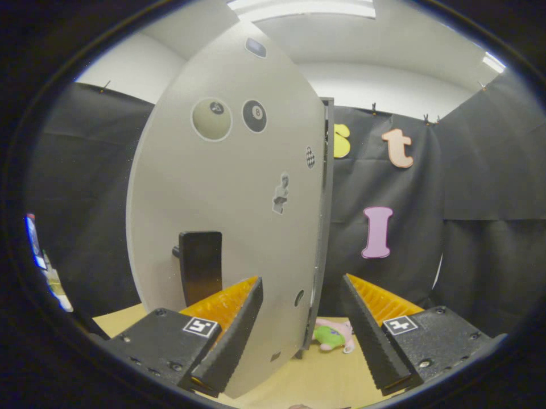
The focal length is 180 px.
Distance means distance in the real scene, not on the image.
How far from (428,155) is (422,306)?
39.47 inches

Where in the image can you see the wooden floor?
(323, 375)

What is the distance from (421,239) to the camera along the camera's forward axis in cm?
68.0

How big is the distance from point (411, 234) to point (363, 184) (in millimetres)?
386

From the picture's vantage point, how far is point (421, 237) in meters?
0.681

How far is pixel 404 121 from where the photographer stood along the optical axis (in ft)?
2.442

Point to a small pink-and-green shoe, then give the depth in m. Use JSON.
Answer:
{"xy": [333, 336], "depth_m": 0.426}

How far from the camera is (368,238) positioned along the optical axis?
2.563 feet

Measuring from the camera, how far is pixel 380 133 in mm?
795

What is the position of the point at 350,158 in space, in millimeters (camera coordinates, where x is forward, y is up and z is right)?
(845, 274, 388)

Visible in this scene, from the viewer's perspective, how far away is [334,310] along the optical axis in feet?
2.610

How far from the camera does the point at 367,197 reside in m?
0.802

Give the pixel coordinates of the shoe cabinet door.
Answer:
(222, 215)

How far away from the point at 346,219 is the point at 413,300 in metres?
0.698

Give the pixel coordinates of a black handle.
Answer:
(200, 273)

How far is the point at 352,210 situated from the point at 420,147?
0.584 metres

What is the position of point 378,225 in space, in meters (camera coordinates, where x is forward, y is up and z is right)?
(0.770, -0.118, 0.502)

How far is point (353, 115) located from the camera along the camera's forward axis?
850 mm
